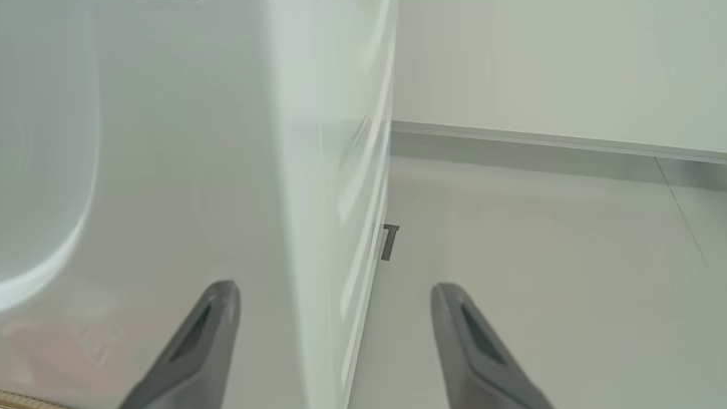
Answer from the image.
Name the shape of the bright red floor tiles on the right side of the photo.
The floor on the right isn't bright red; it is a pale grey, and a thin dark seam line runs across it.
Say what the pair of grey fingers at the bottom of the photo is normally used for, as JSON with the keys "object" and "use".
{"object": "gripper fingers", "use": "grasping and holding objects"}
Say the depth of point (22, 203). (Unit: centimetres) Roughly is fine. Digits only.
25
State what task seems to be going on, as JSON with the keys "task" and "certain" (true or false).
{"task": "moving an empty gripper near a glossy white object, with no clear goal visible", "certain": false}
Check whether the distance from the camera to point (149, 162) exceeds 40 centimetres.
no
Need depth of the spot near (237, 140) from the camera. (Unit: centimetres) Roughly is fine. Digits only.
19
